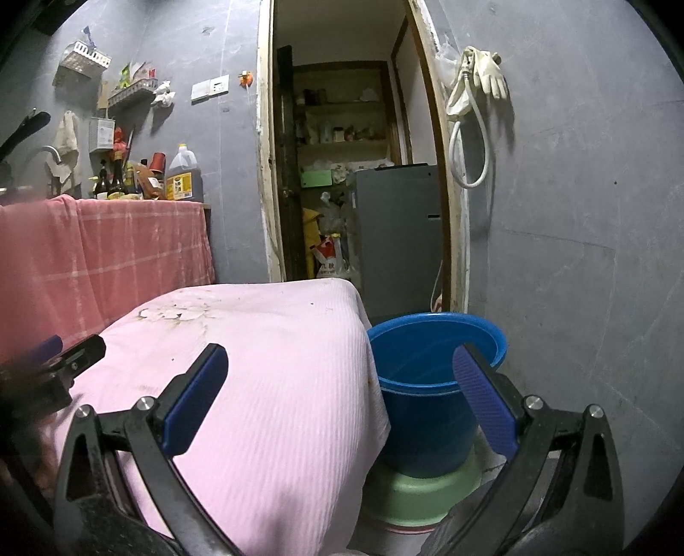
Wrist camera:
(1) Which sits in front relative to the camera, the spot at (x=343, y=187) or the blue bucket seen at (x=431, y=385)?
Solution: blue bucket seen at (x=431, y=385)
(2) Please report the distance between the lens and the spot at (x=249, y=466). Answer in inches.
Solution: 5.3
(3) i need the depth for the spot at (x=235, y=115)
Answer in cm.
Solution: 81.7
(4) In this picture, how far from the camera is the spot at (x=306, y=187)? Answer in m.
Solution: 1.931
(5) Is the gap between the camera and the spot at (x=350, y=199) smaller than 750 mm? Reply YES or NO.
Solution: NO
